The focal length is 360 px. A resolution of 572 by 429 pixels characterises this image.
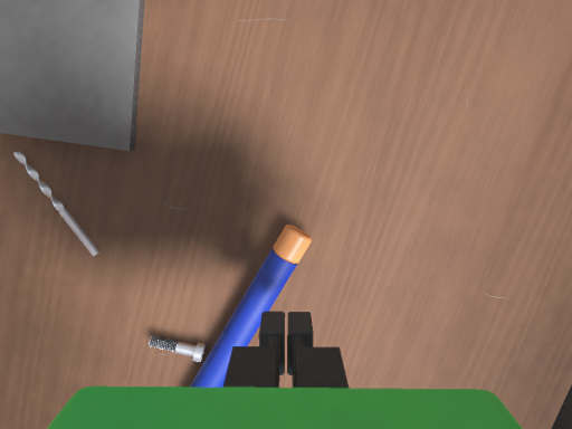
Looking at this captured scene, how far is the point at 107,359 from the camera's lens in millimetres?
191

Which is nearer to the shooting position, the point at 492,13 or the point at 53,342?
the point at 492,13

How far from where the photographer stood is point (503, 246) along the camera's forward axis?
187mm

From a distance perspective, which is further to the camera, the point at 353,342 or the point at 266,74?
the point at 353,342

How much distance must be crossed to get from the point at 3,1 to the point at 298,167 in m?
0.146

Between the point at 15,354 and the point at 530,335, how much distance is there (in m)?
0.275

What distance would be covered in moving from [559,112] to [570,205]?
0.155 ft

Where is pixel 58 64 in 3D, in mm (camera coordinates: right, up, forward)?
(-101, 66, 159)

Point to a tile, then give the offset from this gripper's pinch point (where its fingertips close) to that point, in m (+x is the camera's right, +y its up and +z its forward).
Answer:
(72, 70), offset (-0.095, 0.110, 0.017)

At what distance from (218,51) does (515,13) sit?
0.457 feet

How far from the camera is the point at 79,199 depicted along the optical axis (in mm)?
176

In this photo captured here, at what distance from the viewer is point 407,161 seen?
17.7cm

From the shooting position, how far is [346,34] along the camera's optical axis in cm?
16.7

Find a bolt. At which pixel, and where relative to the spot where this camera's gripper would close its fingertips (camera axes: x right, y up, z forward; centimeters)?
(179, 346), offset (-5.4, -2.1, 4.1)

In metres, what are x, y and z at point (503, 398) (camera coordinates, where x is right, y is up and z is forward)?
(0.122, -0.103, 0.202)

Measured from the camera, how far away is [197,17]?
0.163 metres

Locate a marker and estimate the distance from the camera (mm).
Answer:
[255,304], 172 mm

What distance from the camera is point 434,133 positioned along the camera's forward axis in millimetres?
176

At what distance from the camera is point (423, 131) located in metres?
0.175

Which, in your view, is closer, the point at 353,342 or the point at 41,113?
the point at 41,113
